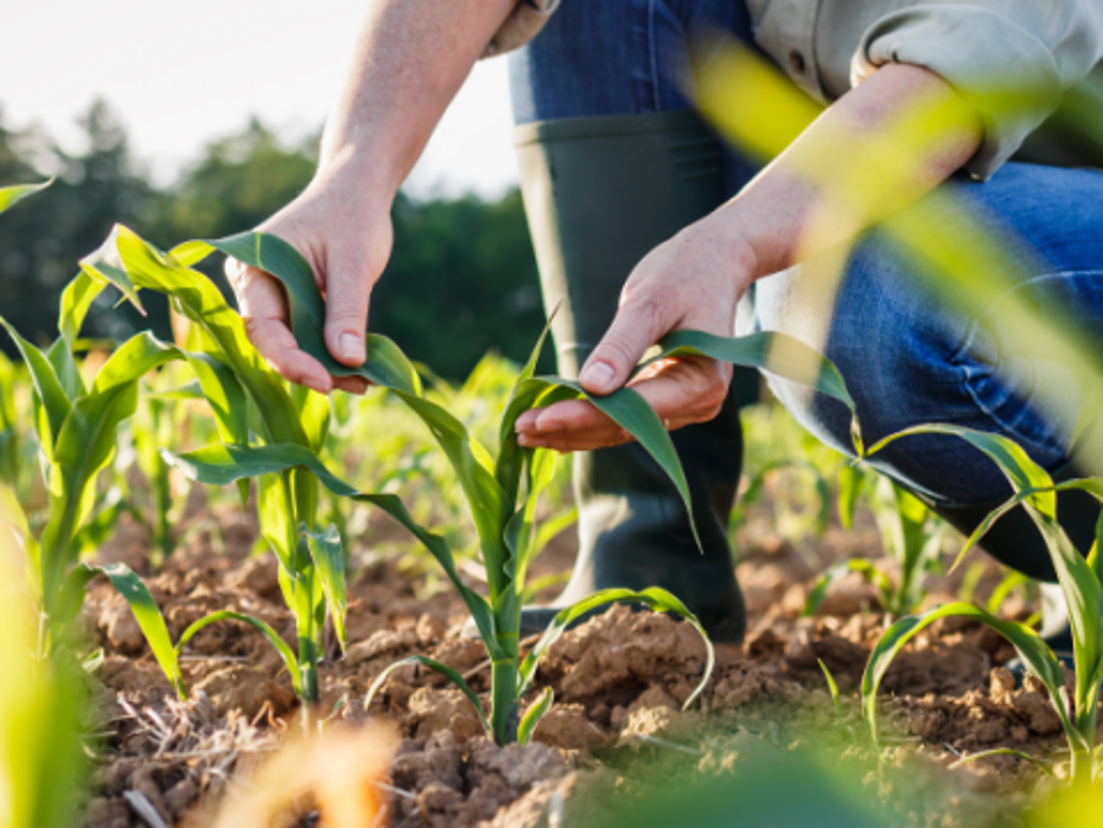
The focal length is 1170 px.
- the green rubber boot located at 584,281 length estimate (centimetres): 41.1
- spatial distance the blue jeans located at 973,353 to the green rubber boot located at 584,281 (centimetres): 29.9
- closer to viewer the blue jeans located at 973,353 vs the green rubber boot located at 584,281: blue jeans
